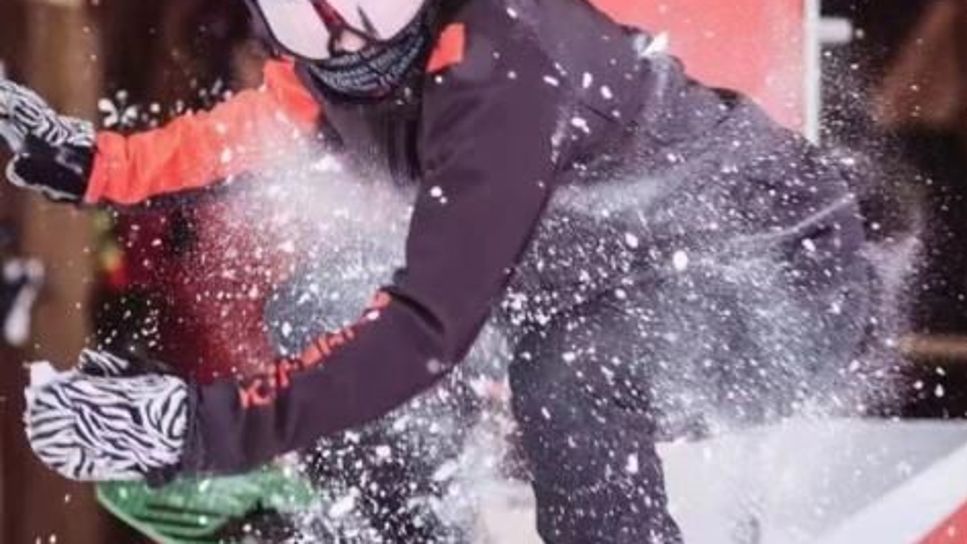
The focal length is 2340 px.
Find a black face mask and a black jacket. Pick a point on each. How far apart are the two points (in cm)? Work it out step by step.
Black face mask: pixel (377, 66), depth ≈ 242.0 cm
Black jacket: pixel (495, 199), depth ≈ 231.1 cm
Difference across the image ≈ 19.2 cm
Depth difference = 242.0 − 231.1 = 10.9 cm
Distance = √(difference across the image² + depth difference²) = √(19.2² + 10.9²) = 22.1 cm
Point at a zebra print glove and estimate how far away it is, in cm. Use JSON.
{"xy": [107, 420], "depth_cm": 226.3}
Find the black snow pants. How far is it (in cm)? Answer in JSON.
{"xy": [616, 442], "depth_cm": 253.7}
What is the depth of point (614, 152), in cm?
252.4
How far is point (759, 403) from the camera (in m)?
2.701
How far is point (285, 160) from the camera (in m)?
2.691
